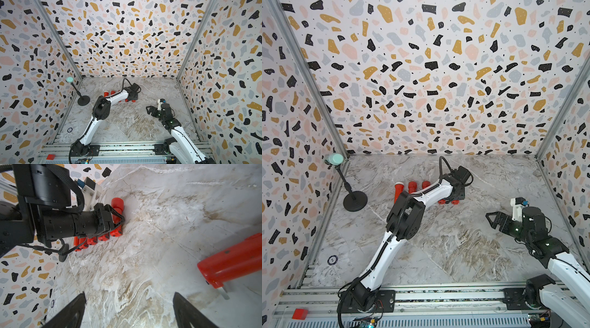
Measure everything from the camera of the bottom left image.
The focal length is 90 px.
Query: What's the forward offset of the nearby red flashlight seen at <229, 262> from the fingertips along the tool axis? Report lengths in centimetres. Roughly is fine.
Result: Approx. 4 cm.
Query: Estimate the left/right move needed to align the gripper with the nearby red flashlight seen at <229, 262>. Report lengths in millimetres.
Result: 131 mm right.
